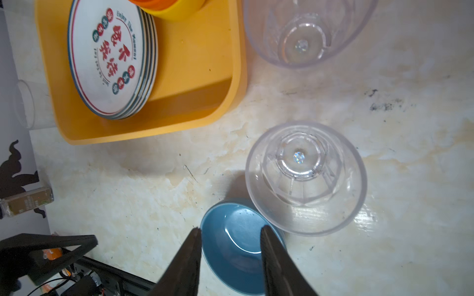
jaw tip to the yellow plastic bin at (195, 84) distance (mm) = 208
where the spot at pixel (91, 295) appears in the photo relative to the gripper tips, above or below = below
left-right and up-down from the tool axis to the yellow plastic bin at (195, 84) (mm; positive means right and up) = [-49, 46]
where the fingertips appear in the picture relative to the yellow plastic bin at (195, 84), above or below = below
